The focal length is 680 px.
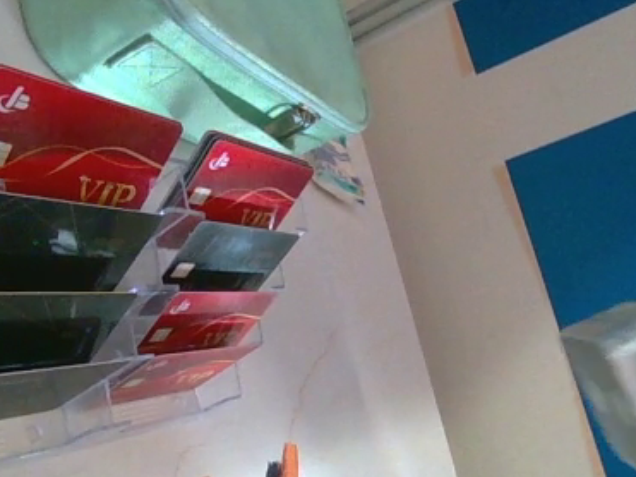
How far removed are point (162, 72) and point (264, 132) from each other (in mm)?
82

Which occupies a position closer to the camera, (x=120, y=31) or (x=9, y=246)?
(x=9, y=246)

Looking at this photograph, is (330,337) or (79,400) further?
(330,337)

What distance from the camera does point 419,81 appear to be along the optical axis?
0.845 m

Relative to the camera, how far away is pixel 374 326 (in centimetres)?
63.3

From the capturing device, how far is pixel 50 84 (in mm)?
200

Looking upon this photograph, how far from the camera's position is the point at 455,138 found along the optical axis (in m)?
0.815

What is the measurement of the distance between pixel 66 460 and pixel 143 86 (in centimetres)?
20.9

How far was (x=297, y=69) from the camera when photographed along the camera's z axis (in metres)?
0.438

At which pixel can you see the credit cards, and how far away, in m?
[50, 242], 0.223 m

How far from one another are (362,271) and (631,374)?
1.582ft

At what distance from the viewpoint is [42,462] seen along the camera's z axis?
278 mm

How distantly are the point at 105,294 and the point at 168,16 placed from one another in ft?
0.531

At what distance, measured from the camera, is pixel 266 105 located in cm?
42.9

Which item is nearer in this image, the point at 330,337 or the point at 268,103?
the point at 268,103

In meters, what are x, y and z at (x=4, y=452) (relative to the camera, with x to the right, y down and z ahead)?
(-0.129, 0.088, 0.263)

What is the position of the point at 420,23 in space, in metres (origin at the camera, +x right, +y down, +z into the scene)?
(0.125, -0.264, 0.852)

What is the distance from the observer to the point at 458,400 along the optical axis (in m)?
0.779
